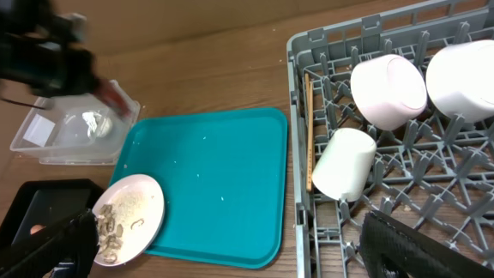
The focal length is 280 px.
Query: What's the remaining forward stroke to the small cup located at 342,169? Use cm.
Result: 24.6 cm.
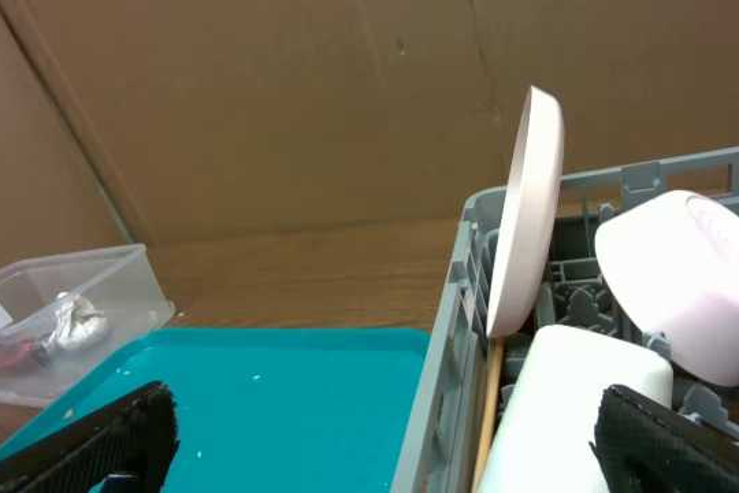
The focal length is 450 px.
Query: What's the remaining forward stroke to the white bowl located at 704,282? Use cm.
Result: 12.6 cm.
